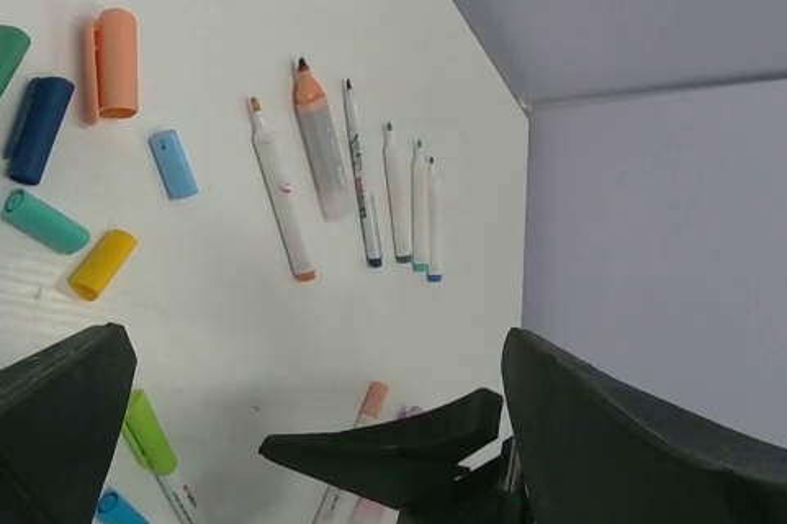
Q1. nearest to the jaws — the orange-tipped pen or the blue cap at (126, 519)?
(A) the orange-tipped pen
(B) the blue cap
A1. (B) the blue cap

Q2. Give me the fingertip distance to the green cap at (149, 431).
(A) 8.1 cm
(B) 15.5 cm
(C) 29.7 cm
A2. (B) 15.5 cm

